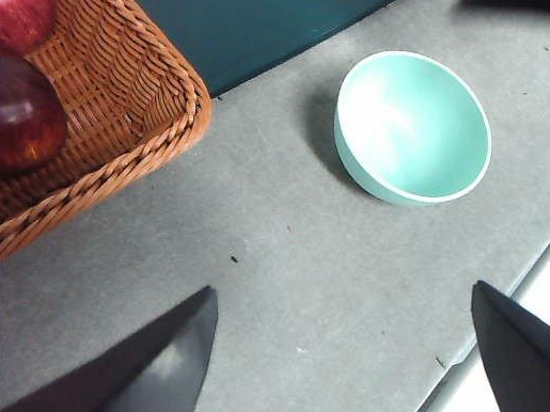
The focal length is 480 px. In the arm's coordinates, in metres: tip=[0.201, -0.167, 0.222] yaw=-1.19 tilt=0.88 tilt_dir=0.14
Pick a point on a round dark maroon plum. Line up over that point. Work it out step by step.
Round dark maroon plum: at (24, 124)
Where the gripper would land: (256, 380)
Error right in the picture ≈ -0.137 m
Error up in the picture ≈ 0.111 m
Picture right, in the arm's axes = (cos(yaw), sin(yaw)) = (cos(-1.19), sin(-1.19)) = (0.372, -0.928)
Picture up, in the arm's axes = (-sin(yaw), cos(yaw)) = (0.928, 0.372)
Move = error right · picture right + error up · picture up = -0.137 · (0.372, -0.928) + 0.111 · (0.928, 0.372) = (0.052, 0.168) m
Target = tip + move = (0.201, -0.167) + (0.052, 0.168) = (0.253, 0.001) m
Length of the move = √(0.052² + 0.168²) = 0.176 m
Already lined up (within 0.02 m)? 0.176 ≥ 0.02, so no
